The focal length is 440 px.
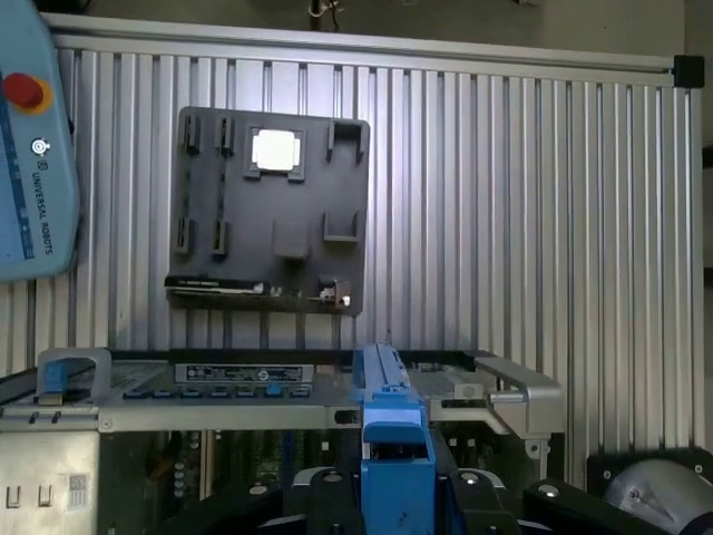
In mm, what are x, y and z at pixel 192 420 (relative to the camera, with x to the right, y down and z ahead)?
(-114, 103, 305)

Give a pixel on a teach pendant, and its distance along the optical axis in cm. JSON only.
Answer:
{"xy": [28, 145], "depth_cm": 41.8}

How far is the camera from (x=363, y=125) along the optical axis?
476mm

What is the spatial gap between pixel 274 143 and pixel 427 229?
0.629 ft

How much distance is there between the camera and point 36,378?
0.325m

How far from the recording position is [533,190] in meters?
0.515

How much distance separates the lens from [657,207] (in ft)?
1.756

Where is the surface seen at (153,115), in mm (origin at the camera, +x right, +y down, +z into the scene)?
(-218, -170, 469)

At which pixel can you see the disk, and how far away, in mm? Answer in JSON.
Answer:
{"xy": [390, 430], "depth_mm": 124}

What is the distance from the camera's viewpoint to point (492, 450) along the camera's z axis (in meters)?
0.449

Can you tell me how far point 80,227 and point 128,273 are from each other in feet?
0.225

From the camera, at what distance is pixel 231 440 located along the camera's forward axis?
451 millimetres

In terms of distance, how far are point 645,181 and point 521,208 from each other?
168 mm

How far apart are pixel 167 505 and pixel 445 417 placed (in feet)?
0.967

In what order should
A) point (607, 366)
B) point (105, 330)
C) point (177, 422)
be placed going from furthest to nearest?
1. point (607, 366)
2. point (105, 330)
3. point (177, 422)

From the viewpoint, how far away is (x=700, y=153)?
54.8 cm

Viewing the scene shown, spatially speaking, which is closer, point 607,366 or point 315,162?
point 315,162

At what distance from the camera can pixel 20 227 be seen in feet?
1.392

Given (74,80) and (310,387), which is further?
(74,80)
